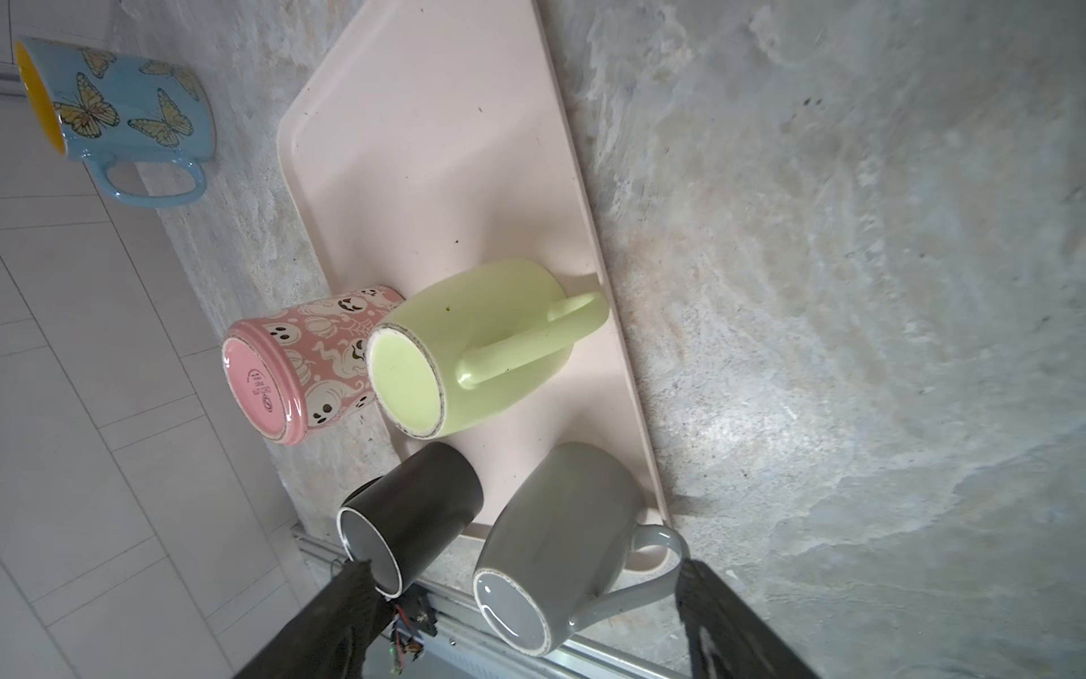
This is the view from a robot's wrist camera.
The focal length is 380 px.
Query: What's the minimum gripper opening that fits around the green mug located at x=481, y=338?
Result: 0.070 m
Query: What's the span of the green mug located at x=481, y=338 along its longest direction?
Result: 0.118 m
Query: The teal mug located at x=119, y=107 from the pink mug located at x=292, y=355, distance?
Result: 0.320 m
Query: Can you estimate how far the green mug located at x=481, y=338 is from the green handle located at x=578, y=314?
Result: 0.049 m
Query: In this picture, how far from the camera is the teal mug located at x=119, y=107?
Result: 0.343 m
